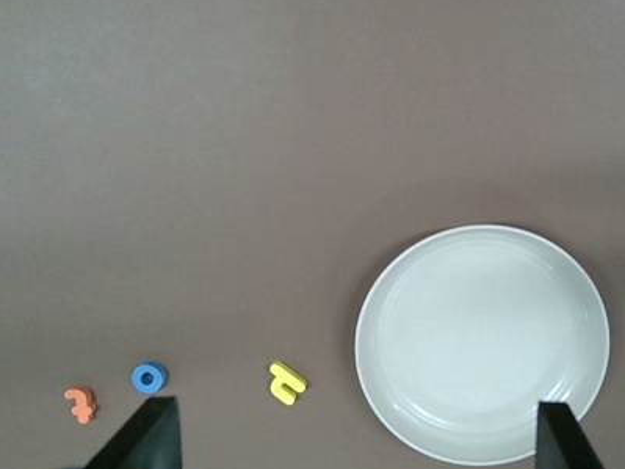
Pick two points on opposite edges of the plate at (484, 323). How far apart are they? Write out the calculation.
True size ≈ 19.8 cm
Opposite edges: (380, 419), (581, 267)
Size in pixels = sqrt((581 - 380)^2 + (419 - 267)^2) = 252 px
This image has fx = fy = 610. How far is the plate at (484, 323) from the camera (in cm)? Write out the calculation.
Distance from the camera = focal length * true size / size in pixels = 610 * 19.8 / 252 = 47.9 cm
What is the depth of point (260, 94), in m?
0.462
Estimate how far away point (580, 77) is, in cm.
46.0
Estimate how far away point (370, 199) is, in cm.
47.5
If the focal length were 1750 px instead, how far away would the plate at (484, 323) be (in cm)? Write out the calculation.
Distance from the camera = focal length * true size / size in pixels = 1750 * 19.8 / 252 = 137.5 cm
